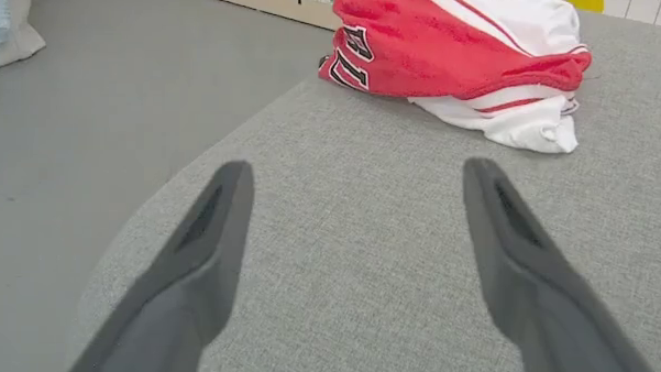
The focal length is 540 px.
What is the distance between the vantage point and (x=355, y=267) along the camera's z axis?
10.82 inches

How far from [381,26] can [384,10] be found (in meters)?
0.019

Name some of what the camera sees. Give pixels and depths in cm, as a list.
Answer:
- garment (453, 50): 34.8 cm

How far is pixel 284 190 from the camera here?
0.322 m

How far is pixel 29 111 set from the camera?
3.540 feet

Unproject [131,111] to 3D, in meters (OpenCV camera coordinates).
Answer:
(-0.398, -0.151, 1.069)

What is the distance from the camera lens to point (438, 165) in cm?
32.4

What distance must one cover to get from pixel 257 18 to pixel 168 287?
1.421 m

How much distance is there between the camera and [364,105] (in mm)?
388

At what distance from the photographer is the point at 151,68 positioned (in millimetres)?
1208

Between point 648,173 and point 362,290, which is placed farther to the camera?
point 648,173

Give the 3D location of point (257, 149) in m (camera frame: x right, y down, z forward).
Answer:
(-0.048, -0.026, 0.359)

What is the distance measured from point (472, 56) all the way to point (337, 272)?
0.560ft

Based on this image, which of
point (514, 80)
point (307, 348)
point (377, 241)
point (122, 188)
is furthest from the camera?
point (122, 188)

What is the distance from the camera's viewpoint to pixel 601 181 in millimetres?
302

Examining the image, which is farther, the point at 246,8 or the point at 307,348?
the point at 246,8

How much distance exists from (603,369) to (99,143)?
1036 millimetres

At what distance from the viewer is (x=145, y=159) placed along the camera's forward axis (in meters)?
0.949
